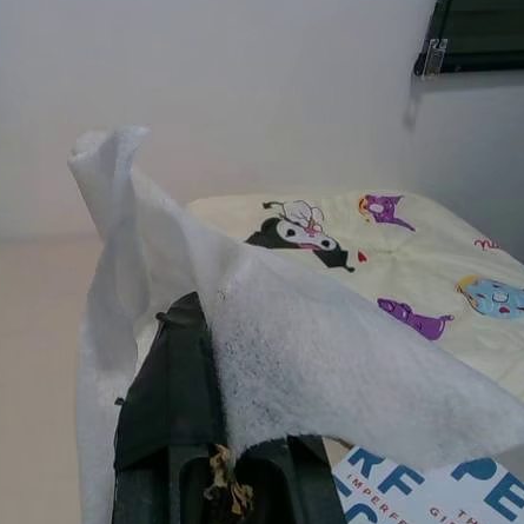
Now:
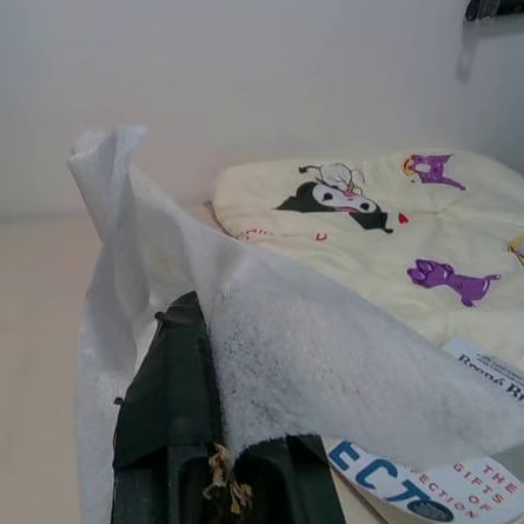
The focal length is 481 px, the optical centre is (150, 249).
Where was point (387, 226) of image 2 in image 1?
[349, 264]
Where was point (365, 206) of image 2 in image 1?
[326, 244]
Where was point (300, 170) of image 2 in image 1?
[265, 205]
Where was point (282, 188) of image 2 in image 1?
[247, 223]
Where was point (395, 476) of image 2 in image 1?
[374, 522]
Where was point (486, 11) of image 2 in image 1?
[431, 68]
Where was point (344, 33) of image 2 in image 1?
[307, 78]
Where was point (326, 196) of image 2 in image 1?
[289, 232]
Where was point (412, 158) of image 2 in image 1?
[366, 198]
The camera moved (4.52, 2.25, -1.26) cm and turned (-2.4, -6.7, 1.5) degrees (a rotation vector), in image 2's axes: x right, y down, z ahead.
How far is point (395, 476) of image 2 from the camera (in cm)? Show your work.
Same point in image 1: (374, 522)
Lens distortion: small
Without the rotation = (374, 522) rotated by (2.4, 6.7, -1.5) degrees = (448, 506)
Shift in x = 448 − 395 = 53 px
Pixels from centre = 448 − 150 = 298 px
Depth = (focal length × move right − pixels from centre × move ahead) / shift = (481 × 4.52 − 298 × (-1.26)) / 53 = (2174.12 − (-375.48)) / 53 = 2549.6 / 53 = 48.1 cm
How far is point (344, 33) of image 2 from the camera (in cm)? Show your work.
Same point in image 1: (307, 78)
Lens distortion: small
Without the rotation = (307, 78) rotated by (2.4, 6.7, -1.5) degrees = (370, 41)
Shift in x = 370 − 344 = 26 px
Pixels from centre = 370 − 150 = 220 px
Depth = (focal length × move right − pixels from centre × move ahead) / shift = (481 × 4.52 − 220 × (-1.26)) / 26 = (2174.12 − (-277.2)) / 26 = 2451.32 / 26 = 94.3 cm
